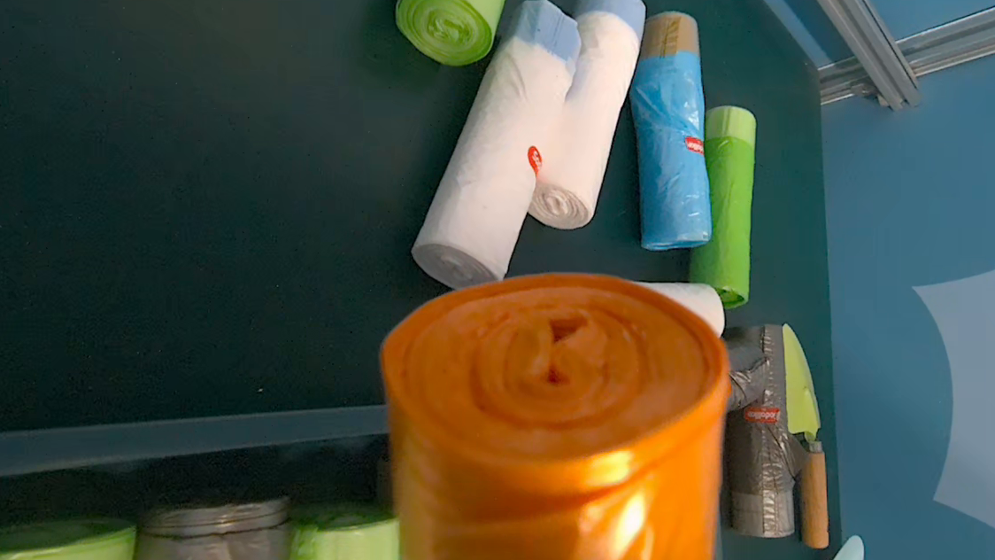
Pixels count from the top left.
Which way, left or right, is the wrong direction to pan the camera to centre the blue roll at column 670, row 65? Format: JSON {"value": "left"}
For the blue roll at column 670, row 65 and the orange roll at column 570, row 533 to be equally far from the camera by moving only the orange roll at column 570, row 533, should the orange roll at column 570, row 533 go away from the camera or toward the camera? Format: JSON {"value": "away from the camera"}
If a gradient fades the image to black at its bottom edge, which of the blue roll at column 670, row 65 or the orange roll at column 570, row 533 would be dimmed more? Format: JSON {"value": "the orange roll"}
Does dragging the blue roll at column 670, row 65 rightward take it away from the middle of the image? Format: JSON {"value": "yes"}
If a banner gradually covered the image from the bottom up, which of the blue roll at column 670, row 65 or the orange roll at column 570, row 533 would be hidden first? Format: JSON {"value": "the orange roll"}
